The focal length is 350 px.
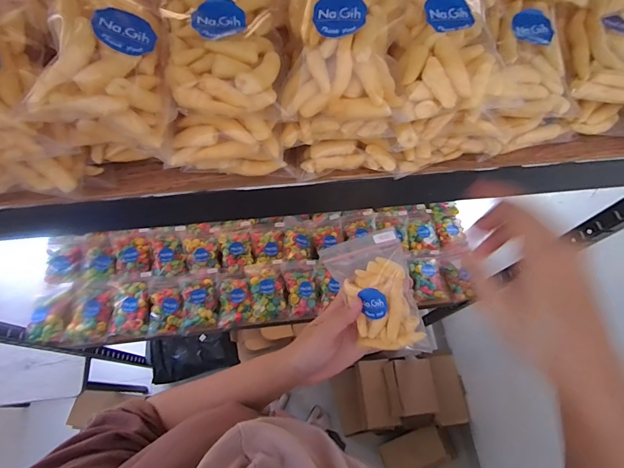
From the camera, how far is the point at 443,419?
1.25m

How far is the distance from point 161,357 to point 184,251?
2.258ft

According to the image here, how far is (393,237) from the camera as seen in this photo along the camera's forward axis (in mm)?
301

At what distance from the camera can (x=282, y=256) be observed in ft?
2.42

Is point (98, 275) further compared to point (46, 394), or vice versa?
point (46, 394)

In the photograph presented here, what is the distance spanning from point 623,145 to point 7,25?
16.72 inches

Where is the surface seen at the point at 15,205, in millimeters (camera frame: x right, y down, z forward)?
(-198, -19, 236)

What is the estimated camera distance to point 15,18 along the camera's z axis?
0.644ft

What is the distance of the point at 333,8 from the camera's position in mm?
188

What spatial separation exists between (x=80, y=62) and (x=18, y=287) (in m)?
1.19

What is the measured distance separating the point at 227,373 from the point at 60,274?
0.53 metres

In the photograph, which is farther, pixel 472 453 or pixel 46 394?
pixel 472 453

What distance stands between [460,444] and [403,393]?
375 millimetres

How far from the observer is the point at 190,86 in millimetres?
182

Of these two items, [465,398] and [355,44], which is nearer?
[355,44]

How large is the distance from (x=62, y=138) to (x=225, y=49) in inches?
4.30

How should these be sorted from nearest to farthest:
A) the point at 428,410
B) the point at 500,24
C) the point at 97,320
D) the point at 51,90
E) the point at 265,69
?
the point at 51,90
the point at 265,69
the point at 500,24
the point at 97,320
the point at 428,410

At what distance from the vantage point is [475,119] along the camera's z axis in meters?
0.22

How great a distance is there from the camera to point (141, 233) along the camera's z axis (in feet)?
2.42

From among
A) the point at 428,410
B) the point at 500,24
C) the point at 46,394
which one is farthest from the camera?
the point at 428,410

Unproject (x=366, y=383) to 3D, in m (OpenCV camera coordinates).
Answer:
(0.191, 0.524, 1.236)

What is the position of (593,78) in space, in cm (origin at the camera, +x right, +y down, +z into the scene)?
(18.9, -10.4, 23.6)

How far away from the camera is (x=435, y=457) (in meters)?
1.19
